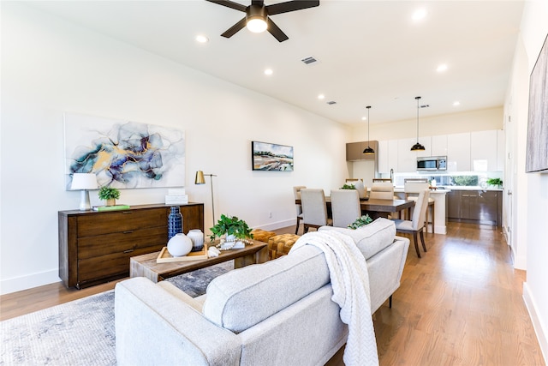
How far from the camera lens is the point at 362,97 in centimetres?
563

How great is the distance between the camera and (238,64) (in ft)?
13.2

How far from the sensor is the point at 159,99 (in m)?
3.74

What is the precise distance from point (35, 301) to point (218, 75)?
381cm

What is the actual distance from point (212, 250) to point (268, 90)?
12.6 ft

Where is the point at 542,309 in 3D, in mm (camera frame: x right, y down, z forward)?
(1859, 872, 1776)

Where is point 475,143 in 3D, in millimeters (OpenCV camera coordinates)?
(4995, -976, 6355)

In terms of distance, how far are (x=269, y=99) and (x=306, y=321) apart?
5108 millimetres

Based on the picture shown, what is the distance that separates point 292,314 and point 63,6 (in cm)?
369

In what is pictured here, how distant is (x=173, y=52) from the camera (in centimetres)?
364

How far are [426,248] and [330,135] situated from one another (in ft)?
14.4

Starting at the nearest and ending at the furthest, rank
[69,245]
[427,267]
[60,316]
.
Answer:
[60,316]
[69,245]
[427,267]

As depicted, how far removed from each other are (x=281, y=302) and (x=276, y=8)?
242cm

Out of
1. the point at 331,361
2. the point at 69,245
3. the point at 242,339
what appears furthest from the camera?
the point at 69,245

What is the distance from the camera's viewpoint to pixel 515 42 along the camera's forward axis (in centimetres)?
332

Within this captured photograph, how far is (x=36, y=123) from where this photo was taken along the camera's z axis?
108 inches

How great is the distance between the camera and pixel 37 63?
2.74 meters

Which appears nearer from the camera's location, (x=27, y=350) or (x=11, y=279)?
(x=27, y=350)

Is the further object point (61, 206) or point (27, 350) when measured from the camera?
point (61, 206)

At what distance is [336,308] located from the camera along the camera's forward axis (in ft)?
4.12

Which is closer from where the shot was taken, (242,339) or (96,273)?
(242,339)

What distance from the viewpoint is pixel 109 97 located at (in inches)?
128

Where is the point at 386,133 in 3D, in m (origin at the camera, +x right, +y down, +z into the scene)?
(3.56, -1.57, 8.10)
